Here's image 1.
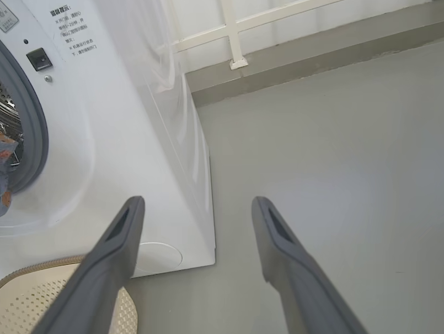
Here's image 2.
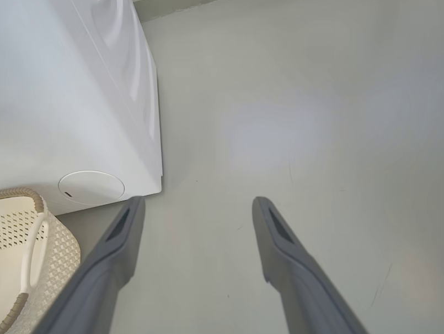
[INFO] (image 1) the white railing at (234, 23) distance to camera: 39.7 inches
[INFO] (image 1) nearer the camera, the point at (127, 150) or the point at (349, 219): the point at (127, 150)
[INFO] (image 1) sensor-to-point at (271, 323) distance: 18.3 inches
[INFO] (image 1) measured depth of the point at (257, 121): 37.2 inches
